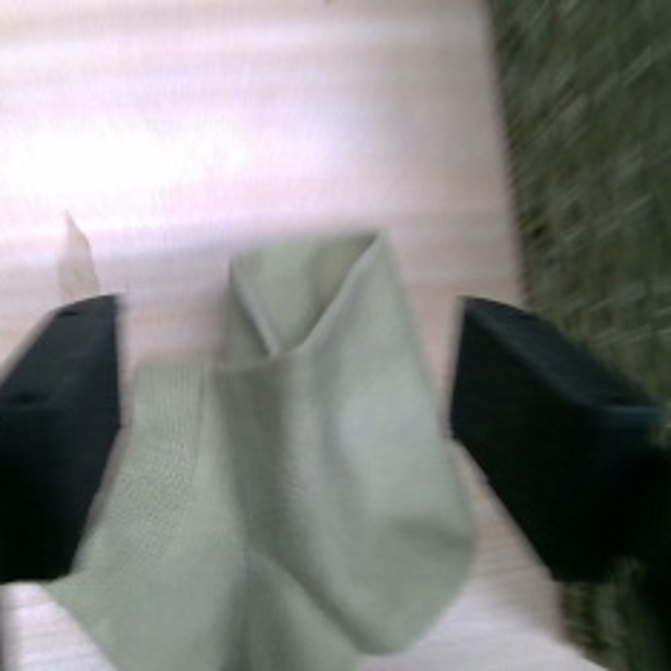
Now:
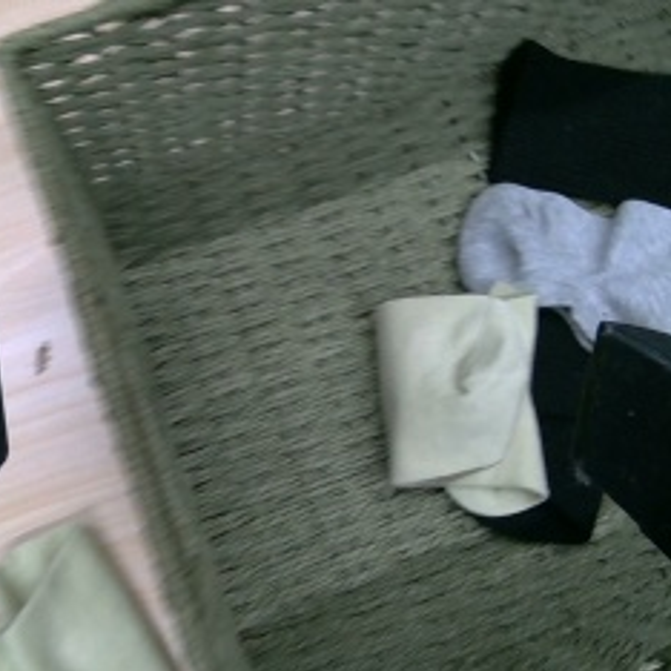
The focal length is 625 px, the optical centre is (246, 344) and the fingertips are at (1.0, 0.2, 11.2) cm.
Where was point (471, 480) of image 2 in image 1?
out of view
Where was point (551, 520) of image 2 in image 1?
out of view
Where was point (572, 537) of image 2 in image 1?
out of view
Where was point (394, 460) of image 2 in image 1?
out of view
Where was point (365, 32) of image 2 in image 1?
out of view
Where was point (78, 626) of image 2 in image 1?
[368, 391]
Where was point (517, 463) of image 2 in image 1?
out of view
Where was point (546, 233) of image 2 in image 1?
out of view
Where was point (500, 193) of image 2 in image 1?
out of view
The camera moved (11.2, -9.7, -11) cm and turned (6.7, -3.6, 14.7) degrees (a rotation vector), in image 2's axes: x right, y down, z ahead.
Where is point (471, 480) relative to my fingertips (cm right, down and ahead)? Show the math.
In image 1: out of view, so can't triangulate
Depth ≈ 25.7 cm
Right of the camera = (x - centre x) * depth / focal length = (471 - 246) * 25.7 / 625 = 9.3 cm
Down from the camera = (y - centre y) * depth / focal length = (480 - 344) * 25.7 / 625 = 5.6 cm
From the fingertips = (right, down, depth) - fingertips = (9.3, 5.6, 25.7) - (1.0, 0.2, 11.2) = (8.3, 5.4, 14.5) cm
Would closing now pinch that exact spot? no
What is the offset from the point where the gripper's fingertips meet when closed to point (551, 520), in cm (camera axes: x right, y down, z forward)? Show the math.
In image 1: out of view, so can't triangulate
Depth ≈ 25.9 cm
Right of the camera ≈ 12.8 cm
Down from the camera ≈ 7.4 cm
From the fingertips = (right, down, depth) - fingertips = (12.8, 7.4, 25.9) - (1.0, 0.2, 11.2) = (11.8, 7.2, 14.7) cm
Would closing now pinch that exact spot? no
